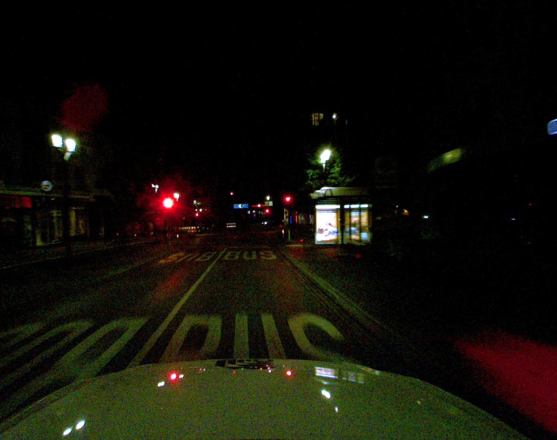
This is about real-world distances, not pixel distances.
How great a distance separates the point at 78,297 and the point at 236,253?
9892mm

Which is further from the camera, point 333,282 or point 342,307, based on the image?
point 333,282

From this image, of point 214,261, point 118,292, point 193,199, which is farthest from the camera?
point 193,199

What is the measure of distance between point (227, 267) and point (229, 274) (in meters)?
1.62

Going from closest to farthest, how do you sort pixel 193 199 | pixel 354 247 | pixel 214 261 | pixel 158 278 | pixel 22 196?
pixel 158 278 → pixel 214 261 → pixel 354 247 → pixel 22 196 → pixel 193 199

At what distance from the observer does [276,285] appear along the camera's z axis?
27.8ft

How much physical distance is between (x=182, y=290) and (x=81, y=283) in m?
3.16

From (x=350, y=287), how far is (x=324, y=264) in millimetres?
3893

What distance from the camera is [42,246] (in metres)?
19.9

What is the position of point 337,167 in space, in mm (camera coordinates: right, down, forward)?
(3256, -2881, 20525)

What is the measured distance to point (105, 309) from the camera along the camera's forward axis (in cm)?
629

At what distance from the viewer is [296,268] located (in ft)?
38.9

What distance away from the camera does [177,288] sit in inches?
323

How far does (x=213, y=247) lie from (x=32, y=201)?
1079 cm

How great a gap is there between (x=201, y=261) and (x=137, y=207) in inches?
308

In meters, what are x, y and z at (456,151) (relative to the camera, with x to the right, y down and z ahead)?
(5.46, -2.07, 11.75)

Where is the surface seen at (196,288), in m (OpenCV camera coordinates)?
(-1.88, 1.55, 7.97)

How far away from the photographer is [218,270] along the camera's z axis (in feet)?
36.8

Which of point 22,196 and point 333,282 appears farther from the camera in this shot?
point 22,196

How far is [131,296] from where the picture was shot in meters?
7.27

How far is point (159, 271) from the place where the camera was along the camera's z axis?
447 inches

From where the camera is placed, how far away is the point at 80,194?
23049 mm
